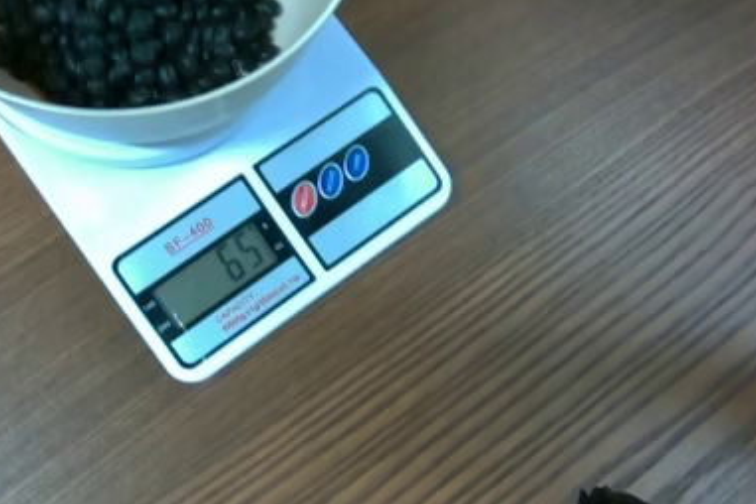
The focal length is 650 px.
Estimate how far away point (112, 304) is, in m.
0.284
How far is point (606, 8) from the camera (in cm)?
33.0
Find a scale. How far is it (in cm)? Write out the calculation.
Pixel: (225, 223)
Opposite edges: (78, 244), (359, 46)
Size in pixels = sqrt((359 - 78)^2 + (244 - 46)^2) = 344 px
Actual size: about 15.0 cm
Depth = focal length * actual size / size in pixels = 650 * 15.0 / 344 = 28.3 cm
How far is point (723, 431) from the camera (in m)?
0.300
